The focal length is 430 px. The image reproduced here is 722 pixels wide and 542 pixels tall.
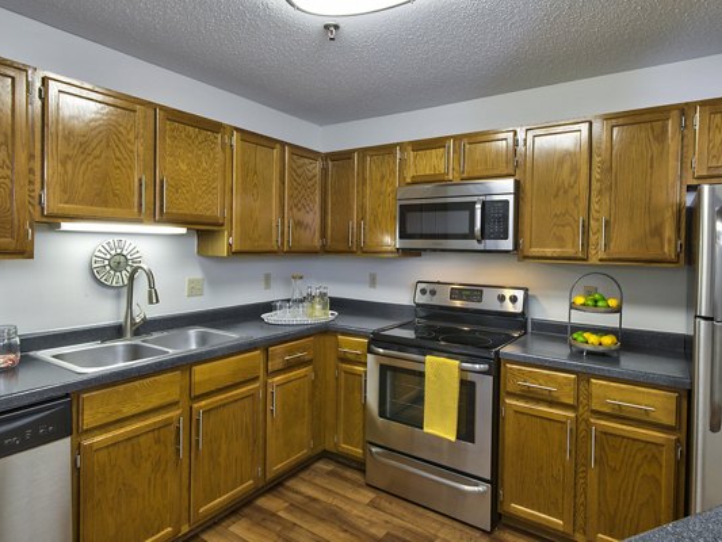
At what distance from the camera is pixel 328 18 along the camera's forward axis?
6.32 ft

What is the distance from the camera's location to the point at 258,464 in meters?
2.41

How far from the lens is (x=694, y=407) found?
5.80ft

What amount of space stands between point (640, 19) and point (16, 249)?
9.08 ft

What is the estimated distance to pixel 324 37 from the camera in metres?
2.08

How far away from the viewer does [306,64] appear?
239 centimetres

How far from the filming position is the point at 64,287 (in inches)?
82.3

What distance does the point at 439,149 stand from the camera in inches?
106

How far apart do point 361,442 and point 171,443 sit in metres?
1.21

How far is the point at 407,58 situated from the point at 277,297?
6.33 ft

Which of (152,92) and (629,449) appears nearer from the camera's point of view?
(629,449)

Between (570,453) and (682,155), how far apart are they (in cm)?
148

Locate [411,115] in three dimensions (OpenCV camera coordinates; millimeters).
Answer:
(362, -1127, 3162)

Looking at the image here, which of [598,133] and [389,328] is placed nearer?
[598,133]

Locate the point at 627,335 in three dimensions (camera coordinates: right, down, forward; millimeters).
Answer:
(1470, 355, 2431)

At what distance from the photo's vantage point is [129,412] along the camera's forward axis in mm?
1773

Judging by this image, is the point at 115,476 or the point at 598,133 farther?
the point at 598,133

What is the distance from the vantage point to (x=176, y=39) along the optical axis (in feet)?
6.97

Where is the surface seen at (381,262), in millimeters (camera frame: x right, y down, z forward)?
(153, -67, 3315)

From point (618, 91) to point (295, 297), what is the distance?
2.50m

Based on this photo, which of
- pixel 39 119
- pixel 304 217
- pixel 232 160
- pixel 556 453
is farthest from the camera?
pixel 304 217

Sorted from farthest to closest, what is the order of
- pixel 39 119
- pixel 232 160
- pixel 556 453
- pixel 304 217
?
pixel 304 217 → pixel 232 160 → pixel 556 453 → pixel 39 119

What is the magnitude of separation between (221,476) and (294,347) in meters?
0.79
